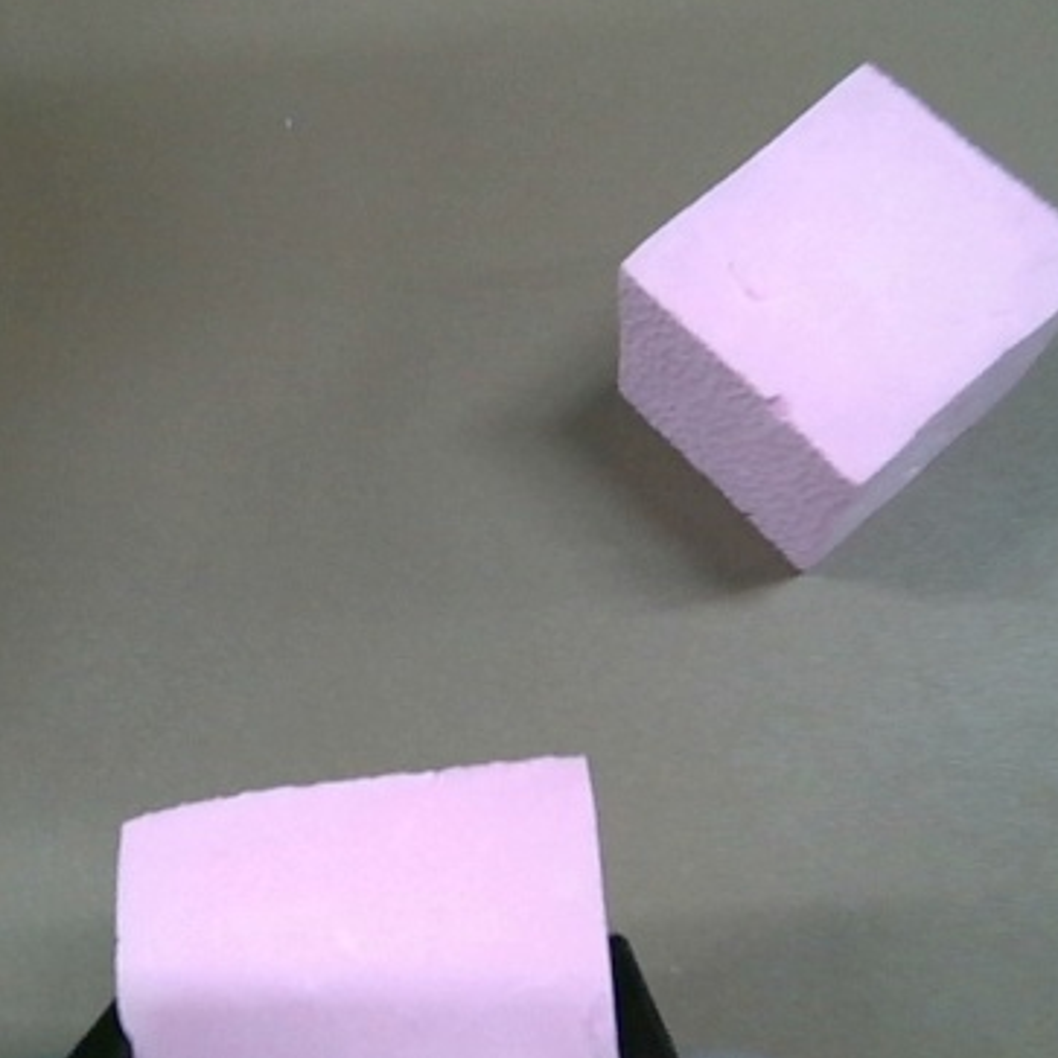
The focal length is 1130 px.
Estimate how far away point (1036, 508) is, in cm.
24.4
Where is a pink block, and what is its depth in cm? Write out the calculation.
Position in the image: (832, 316)
Edge pixels: (687, 456), (985, 158)
Span in the image = sqrt((985 - 687)**2 + (456 - 158)**2) = 421 px
Real span ~ 8.1 cm
Distance from the camera = focal length * real span / span in the image = 1130 * 8.1 / 421 = 21.7 cm
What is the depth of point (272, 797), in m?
0.136
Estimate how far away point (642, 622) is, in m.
0.248
